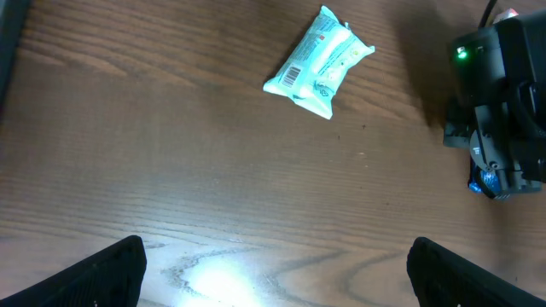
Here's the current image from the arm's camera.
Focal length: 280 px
(1) How far would my fingertips travel in a straight line to get to the barcode at pixel (294, 71)? [inches] No need to be exact. Format: JSON
Solution: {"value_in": 10}
(2) Gripper needs to go left or right to reach the teal packet at pixel (330, 50)? Format: JSON
Solution: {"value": "right"}
(3) Along the approach direction, how far must the gripper still advance to reach the teal packet at pixel (330, 50)? [inches] No need to be exact. Format: JSON
Solution: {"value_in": 11}
